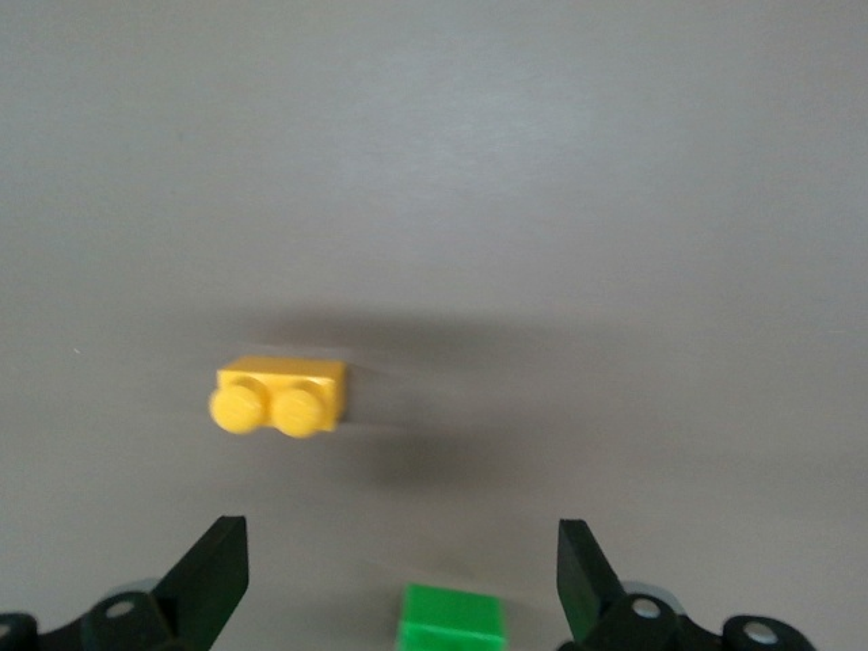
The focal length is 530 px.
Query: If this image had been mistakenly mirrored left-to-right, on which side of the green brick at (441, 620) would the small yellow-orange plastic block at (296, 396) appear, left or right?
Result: Right.
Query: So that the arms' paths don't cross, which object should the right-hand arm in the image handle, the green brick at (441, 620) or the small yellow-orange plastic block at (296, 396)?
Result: The green brick.
